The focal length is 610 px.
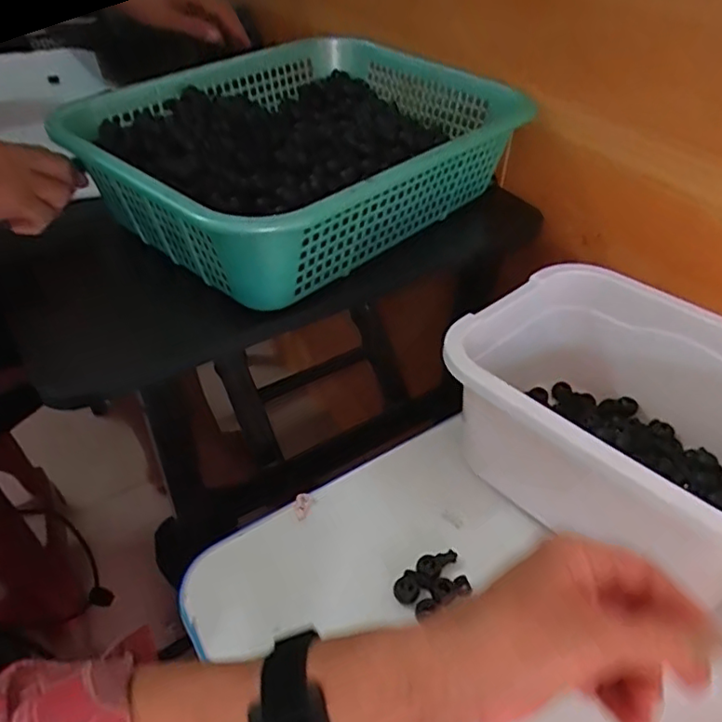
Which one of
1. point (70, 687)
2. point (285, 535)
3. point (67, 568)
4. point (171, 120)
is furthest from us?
point (67, 568)

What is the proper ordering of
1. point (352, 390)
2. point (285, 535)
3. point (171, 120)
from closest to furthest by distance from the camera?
1. point (285, 535)
2. point (171, 120)
3. point (352, 390)

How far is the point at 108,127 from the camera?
57.4cm

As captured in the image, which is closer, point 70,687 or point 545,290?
point 70,687

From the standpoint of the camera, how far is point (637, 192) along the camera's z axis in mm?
573

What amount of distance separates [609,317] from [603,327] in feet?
0.039

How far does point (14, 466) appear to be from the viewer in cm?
114.6

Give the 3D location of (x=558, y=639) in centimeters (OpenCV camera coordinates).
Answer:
(8.1, 11.4, 24.9)

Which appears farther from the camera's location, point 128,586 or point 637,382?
point 128,586

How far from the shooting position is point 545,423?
1.447ft

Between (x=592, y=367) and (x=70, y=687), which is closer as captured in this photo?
(x=70, y=687)

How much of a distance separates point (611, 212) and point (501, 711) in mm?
481

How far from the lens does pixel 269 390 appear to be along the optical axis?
0.641m

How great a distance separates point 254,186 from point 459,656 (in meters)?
0.393

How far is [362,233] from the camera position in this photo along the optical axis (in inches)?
19.66

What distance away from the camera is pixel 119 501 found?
4.126 feet

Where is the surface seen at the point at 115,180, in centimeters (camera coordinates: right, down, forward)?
(-19.6, -14.5, 48.4)

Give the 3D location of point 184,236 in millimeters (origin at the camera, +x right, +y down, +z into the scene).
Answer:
(-140, -98, 479)

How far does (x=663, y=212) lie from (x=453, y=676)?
47.3 centimetres

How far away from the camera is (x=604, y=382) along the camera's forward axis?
546 mm

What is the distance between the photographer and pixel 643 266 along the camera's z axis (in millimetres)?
579

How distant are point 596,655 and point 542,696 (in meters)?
0.029

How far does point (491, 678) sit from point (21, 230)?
1.697 feet
